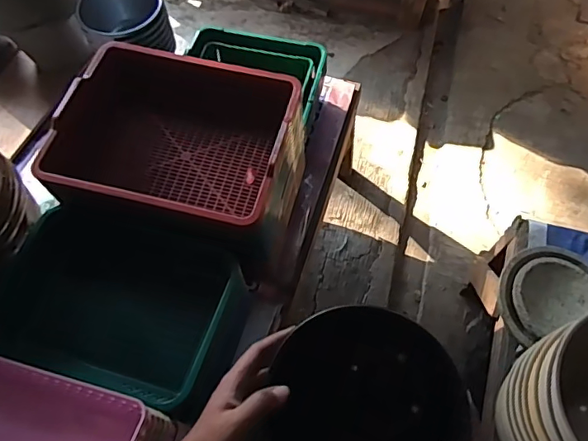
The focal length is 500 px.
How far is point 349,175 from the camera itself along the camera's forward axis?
1.681 meters

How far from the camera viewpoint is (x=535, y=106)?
1.758m

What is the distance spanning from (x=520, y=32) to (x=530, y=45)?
7.7 cm

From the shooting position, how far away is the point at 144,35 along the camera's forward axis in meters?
1.175

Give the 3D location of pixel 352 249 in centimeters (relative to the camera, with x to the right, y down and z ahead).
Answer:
(18.6, 9.2, 157.3)

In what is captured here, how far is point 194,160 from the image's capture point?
3.051 feet

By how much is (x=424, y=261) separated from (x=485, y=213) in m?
0.267

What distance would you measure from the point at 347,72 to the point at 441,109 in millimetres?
384

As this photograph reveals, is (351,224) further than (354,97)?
Yes

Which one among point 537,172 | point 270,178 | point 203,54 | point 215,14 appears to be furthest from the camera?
point 215,14

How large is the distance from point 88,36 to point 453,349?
128.6cm

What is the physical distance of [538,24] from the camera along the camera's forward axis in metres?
1.910

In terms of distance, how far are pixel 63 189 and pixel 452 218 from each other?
118.0 centimetres

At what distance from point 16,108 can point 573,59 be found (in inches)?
73.15

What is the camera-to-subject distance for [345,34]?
1978mm

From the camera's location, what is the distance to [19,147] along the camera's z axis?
1.257 m

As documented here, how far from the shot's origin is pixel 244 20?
2.015 m

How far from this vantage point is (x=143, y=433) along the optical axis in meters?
0.614

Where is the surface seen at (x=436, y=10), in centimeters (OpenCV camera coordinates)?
(58.3, -86.0, 198.8)

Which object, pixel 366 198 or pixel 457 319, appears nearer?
pixel 457 319

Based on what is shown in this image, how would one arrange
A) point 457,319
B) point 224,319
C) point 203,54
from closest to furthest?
1. point 224,319
2. point 203,54
3. point 457,319

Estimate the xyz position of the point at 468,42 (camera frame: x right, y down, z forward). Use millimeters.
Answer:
(693, -706, 1924)

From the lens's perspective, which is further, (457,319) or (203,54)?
(457,319)
